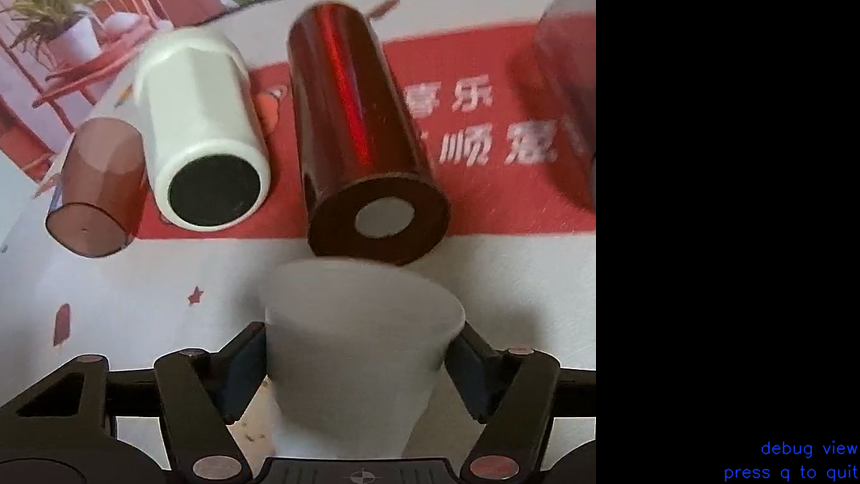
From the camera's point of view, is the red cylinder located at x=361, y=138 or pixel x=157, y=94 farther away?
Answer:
Pixel x=157, y=94.
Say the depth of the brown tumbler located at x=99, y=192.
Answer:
318 mm.
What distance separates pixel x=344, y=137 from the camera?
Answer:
205 mm.
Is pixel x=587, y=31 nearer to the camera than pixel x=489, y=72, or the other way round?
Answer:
Pixel x=587, y=31.
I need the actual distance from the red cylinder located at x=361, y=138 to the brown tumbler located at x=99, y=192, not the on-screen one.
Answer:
208 mm.
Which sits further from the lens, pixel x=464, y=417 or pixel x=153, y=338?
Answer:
Pixel x=153, y=338.
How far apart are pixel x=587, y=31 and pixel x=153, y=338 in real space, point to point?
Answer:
286 mm.
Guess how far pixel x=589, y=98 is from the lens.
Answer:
154 mm.
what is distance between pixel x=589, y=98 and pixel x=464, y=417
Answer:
137 mm.
